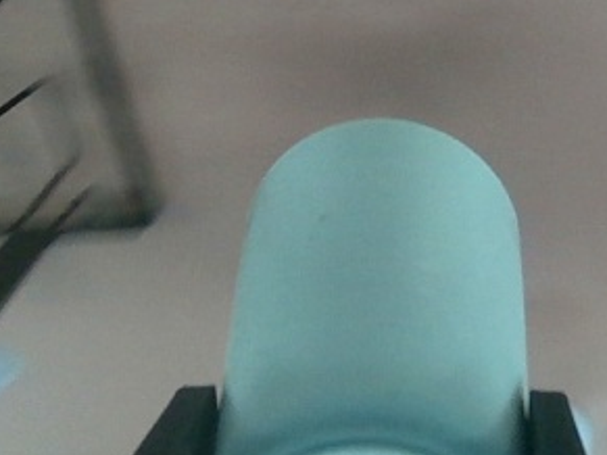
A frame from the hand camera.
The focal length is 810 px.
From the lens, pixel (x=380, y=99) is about 378 millimetres away.
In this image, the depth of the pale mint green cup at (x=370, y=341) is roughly 147 millimetres.
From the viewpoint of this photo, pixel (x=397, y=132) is 194 millimetres away.
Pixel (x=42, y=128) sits 421 millimetres from the camera.
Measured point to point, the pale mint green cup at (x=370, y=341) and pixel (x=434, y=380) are 14 millimetres apart.
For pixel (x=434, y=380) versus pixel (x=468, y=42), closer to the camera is pixel (x=434, y=380).
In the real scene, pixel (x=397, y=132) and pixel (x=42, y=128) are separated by 273 millimetres, point to point.
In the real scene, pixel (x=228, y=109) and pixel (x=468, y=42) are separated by 120 millimetres, point to point.
